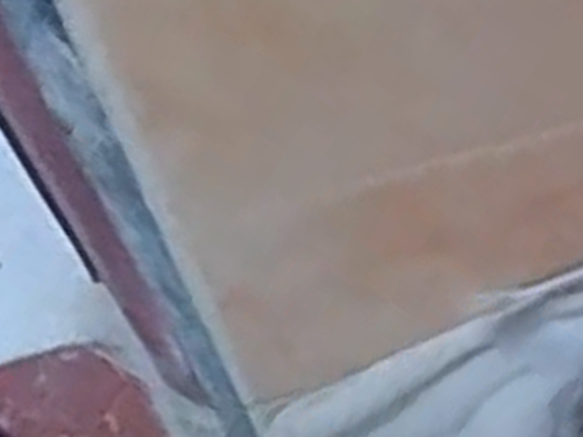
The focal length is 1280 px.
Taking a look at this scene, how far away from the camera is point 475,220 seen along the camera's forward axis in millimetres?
362

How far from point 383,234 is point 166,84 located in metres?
0.110

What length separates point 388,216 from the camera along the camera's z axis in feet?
1.128

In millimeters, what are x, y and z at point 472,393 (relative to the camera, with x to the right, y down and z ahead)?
(60, 58, 427)

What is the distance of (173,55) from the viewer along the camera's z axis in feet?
0.826

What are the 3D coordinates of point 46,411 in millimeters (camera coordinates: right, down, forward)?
(-131, 103, 713)

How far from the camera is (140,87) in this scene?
0.261 meters

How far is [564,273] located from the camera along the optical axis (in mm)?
402

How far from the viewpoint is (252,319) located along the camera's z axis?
0.386 meters

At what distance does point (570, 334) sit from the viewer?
0.410m

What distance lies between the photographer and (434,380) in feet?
1.406

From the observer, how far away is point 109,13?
9.24 inches

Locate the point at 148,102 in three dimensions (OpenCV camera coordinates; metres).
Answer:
(-0.029, -0.024, 0.265)
